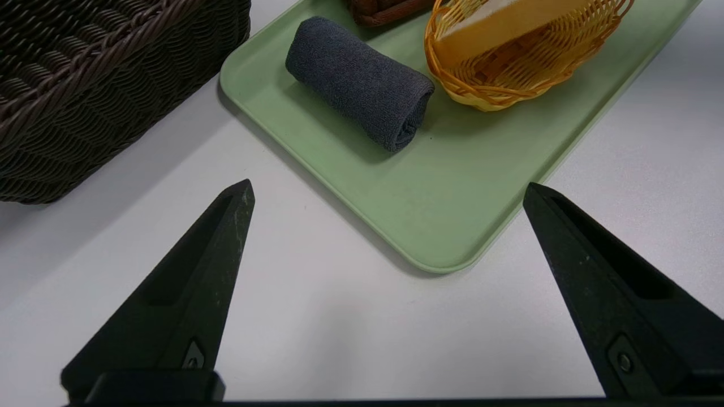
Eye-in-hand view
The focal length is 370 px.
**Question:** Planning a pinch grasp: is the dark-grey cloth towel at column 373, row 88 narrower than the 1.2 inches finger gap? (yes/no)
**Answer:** No

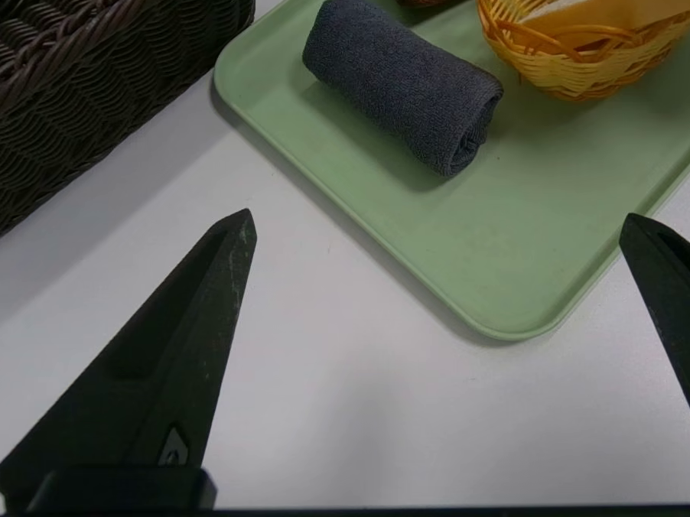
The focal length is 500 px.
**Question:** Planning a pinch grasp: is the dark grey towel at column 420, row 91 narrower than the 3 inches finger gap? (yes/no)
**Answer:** Yes

